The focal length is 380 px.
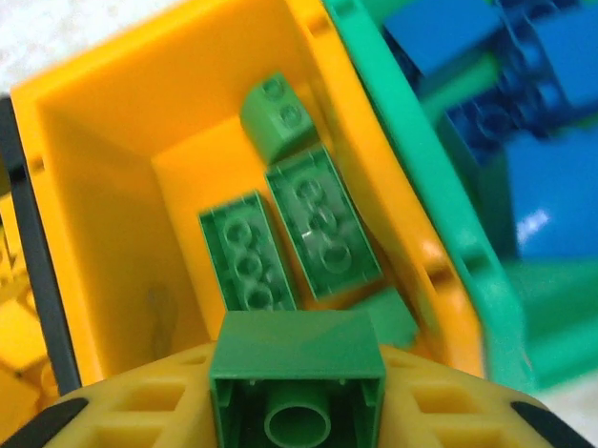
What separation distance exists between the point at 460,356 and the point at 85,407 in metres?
0.10

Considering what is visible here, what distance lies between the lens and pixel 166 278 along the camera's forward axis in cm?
17.6

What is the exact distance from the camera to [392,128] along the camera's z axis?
112 mm

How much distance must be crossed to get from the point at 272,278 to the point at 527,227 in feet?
0.34

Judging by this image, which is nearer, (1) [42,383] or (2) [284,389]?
(2) [284,389]

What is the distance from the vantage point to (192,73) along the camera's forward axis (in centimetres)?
15.6

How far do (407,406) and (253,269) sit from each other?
0.389 feet

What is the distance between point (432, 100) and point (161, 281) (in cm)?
15.7

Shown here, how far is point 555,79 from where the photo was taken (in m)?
0.13

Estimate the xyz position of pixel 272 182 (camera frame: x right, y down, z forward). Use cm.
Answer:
(-1.3, -1.9, 17.6)

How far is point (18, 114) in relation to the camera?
139mm

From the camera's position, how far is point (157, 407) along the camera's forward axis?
0.07 meters

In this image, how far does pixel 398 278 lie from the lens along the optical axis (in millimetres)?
155

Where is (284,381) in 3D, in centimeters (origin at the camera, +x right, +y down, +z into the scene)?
(-0.3, 3.1, 7.4)

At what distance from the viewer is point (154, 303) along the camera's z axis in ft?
0.52

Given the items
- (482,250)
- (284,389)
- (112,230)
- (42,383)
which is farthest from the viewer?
(42,383)

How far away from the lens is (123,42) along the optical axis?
0.445 feet

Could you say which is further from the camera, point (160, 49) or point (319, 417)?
point (160, 49)

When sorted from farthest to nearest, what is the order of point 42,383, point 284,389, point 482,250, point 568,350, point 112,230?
point 42,383, point 112,230, point 568,350, point 482,250, point 284,389

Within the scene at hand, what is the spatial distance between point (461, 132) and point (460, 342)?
0.10 meters

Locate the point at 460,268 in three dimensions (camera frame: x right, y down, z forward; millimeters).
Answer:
(45, 12, 104)

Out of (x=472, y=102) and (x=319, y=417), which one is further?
(x=472, y=102)

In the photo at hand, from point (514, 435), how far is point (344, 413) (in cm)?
3.3
